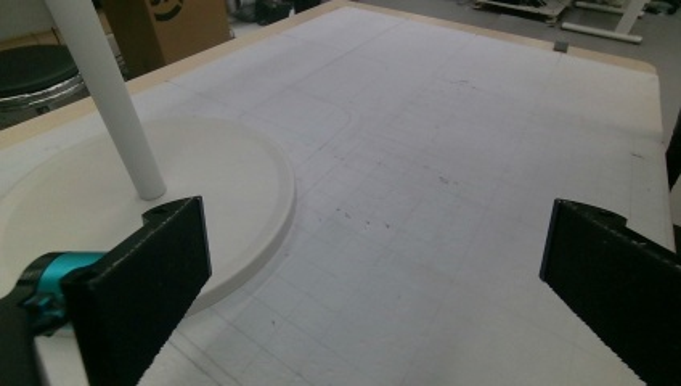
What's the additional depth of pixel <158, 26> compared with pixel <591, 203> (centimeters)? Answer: around 95.8cm
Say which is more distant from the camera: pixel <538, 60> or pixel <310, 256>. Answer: pixel <538, 60>
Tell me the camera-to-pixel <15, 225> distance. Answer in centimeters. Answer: around 22.9cm
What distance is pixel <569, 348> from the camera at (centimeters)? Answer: around 19.5cm
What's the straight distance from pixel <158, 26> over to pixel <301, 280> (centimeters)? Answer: around 136.7cm
